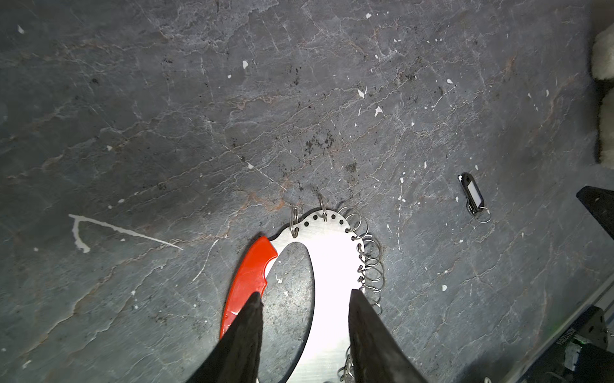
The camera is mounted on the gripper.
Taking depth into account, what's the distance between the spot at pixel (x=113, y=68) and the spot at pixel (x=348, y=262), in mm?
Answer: 232 millimeters.
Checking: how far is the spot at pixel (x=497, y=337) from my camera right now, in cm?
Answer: 28.6 centimeters.
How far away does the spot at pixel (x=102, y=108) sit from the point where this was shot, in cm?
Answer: 14.2 centimeters.
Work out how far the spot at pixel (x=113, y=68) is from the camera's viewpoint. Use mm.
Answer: 144 millimeters.
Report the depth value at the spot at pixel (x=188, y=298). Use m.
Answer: 0.164 meters.
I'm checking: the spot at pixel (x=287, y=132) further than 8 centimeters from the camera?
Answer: Yes.
